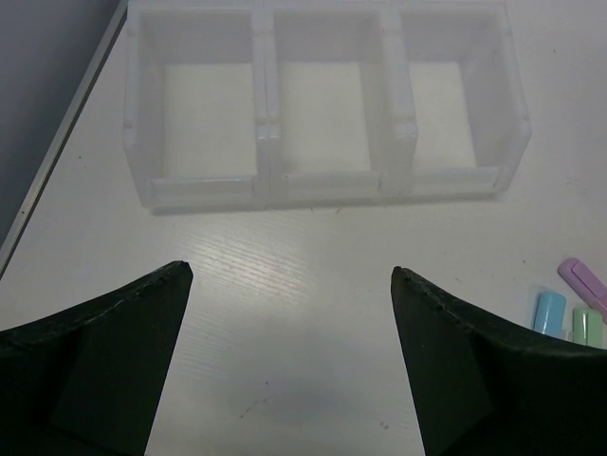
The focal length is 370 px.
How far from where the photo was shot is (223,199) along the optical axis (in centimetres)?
35.0

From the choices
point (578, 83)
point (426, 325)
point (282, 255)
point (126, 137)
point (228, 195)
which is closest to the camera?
point (426, 325)

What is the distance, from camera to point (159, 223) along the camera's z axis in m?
0.370

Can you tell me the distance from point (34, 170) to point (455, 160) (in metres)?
0.455

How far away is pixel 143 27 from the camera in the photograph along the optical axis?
1.104 ft

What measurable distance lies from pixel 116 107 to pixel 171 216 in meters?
0.134

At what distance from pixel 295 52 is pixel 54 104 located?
269 mm

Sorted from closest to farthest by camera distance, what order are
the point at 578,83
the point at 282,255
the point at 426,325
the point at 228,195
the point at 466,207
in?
the point at 426,325 < the point at 228,195 < the point at 282,255 < the point at 466,207 < the point at 578,83

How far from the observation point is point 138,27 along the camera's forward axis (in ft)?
1.069

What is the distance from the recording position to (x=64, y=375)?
0.242ft

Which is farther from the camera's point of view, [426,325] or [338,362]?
[338,362]

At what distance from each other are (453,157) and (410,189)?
0.288 feet

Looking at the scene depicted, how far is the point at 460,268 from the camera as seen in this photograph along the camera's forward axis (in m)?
0.385

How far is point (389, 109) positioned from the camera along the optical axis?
1.091 feet

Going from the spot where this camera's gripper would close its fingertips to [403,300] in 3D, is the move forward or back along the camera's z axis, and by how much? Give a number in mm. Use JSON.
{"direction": "back", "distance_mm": 19}

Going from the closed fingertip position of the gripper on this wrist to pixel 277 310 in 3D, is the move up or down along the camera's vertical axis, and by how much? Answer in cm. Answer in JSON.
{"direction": "down", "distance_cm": 6.0}

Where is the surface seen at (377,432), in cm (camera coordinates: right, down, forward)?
(6.9, 18.8, 34.7)

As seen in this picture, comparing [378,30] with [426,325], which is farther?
[378,30]

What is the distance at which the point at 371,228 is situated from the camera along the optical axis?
15.20 inches

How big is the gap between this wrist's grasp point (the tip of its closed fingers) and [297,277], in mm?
222

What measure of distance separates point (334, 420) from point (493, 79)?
1.209 ft

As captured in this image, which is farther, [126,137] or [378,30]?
[378,30]

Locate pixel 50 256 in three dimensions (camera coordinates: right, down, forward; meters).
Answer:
(-0.244, 0.024, 0.356)

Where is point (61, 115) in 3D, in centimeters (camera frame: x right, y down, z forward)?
(-27.1, -12.9, 41.1)

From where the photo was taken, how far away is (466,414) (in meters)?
0.081

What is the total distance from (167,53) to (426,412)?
40.6 cm

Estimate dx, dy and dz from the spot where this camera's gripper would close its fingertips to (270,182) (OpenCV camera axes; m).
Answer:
(-0.024, -0.061, 0.191)
